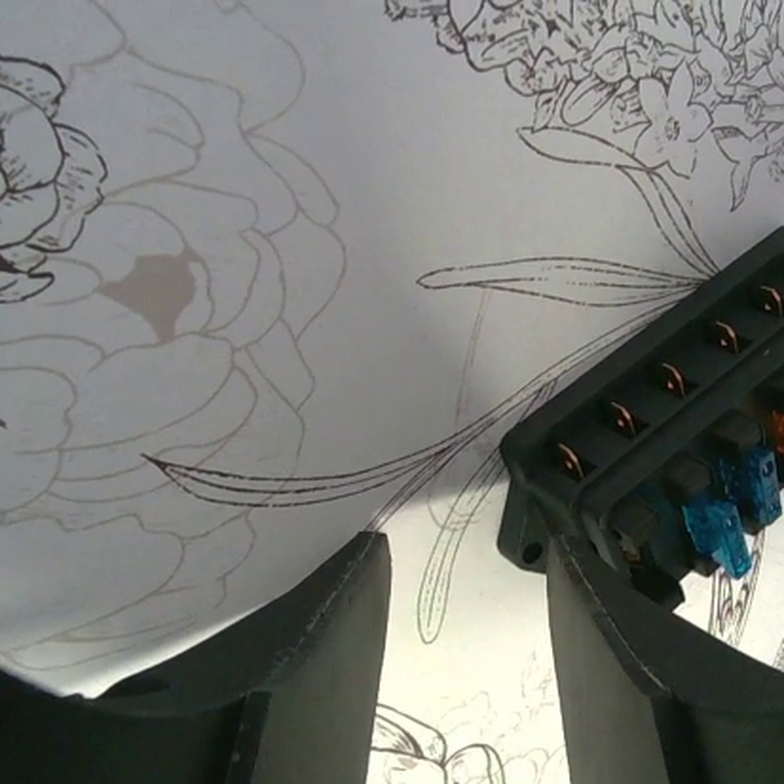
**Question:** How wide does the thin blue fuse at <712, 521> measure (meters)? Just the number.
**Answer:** 0.010

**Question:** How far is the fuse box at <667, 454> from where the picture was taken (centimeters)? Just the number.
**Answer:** 15.1

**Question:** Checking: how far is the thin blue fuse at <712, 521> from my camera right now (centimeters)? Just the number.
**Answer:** 15.2

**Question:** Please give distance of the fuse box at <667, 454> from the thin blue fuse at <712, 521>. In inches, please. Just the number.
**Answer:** 0.7

